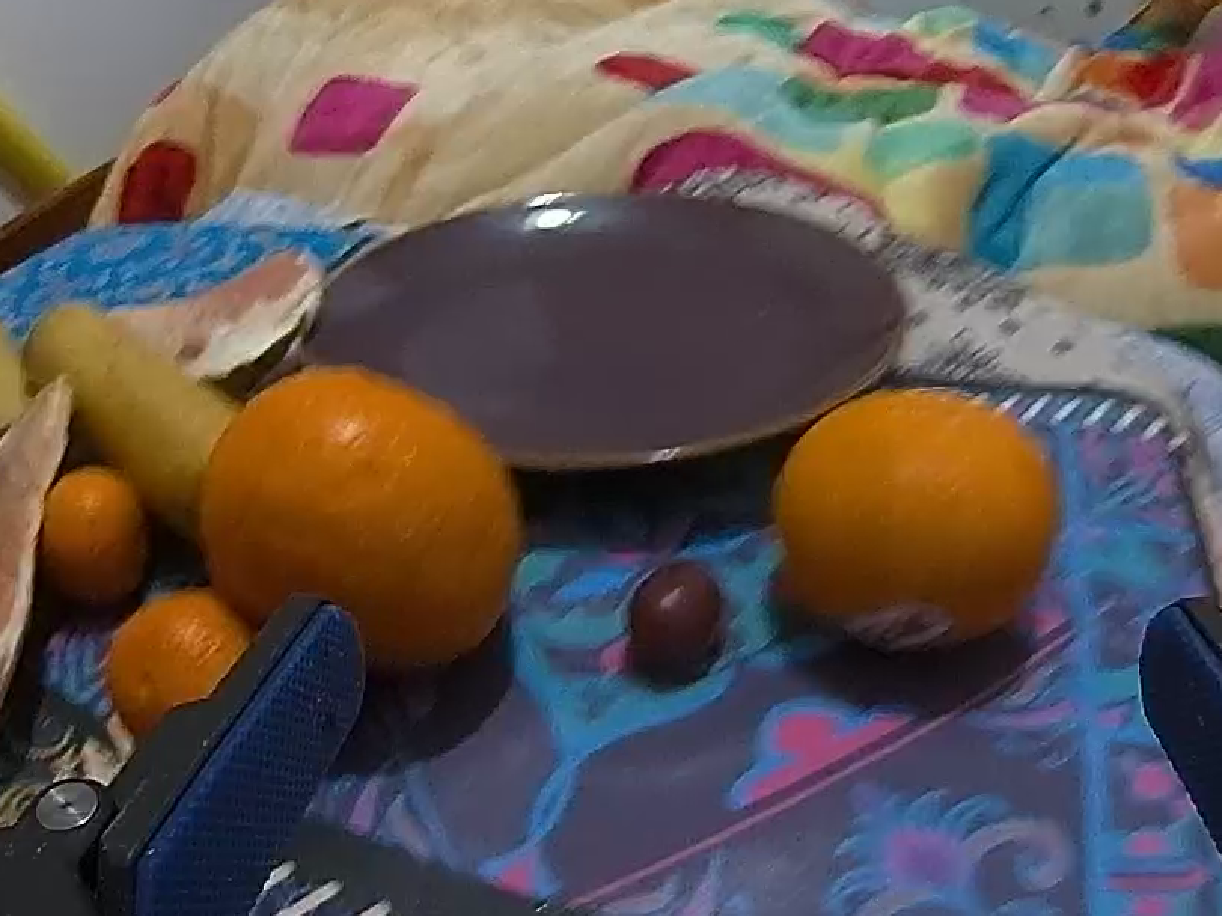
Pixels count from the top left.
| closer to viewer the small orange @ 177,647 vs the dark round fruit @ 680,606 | The small orange |
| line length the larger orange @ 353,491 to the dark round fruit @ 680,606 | 2.8 inches |
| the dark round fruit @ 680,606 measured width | 0.8 inches |
